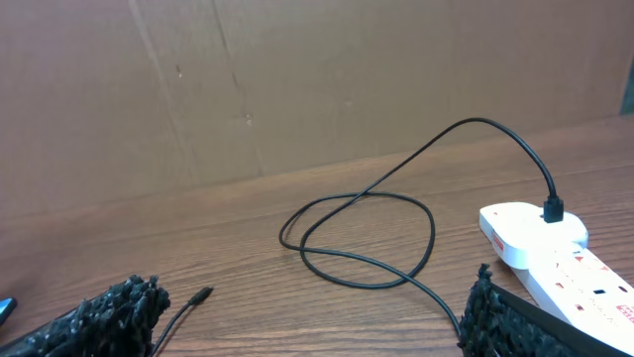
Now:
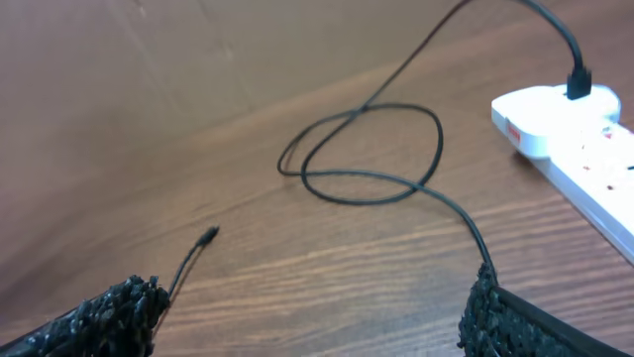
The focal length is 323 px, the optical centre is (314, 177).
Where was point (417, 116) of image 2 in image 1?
[413, 209]
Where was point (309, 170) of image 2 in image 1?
[308, 245]
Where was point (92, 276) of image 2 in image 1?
hidden
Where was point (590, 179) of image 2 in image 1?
[563, 297]
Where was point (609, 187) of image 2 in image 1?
[579, 308]
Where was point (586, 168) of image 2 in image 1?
[560, 285]
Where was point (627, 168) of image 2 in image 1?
[594, 291]
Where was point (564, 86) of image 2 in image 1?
[541, 209]
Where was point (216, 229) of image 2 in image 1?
[210, 289]
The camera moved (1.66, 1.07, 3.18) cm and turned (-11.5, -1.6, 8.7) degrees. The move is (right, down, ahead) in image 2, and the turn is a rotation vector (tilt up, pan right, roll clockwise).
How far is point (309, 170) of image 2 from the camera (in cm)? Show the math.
Match in image 1: (308, 245)
Lens distortion: small
With the camera's turn undone = (308, 245) rotated by (11.5, 1.6, -8.7) degrees = (322, 179)
Parallax in x = 322 - 309 = 13 px
Pixels from centre = 322 - 314 = 8 px
Depth = (focal length × move right - pixels from centre × move ahead) / parallax = (323 × 1.66 - 8 × 3.18) / 13 = (536.18 - 25.44) / 13 = 510.74 / 13 = 39.3 cm
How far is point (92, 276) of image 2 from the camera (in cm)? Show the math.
Match in image 1: hidden, so can't triangulate
Depth by eye ≈ 39.2 cm
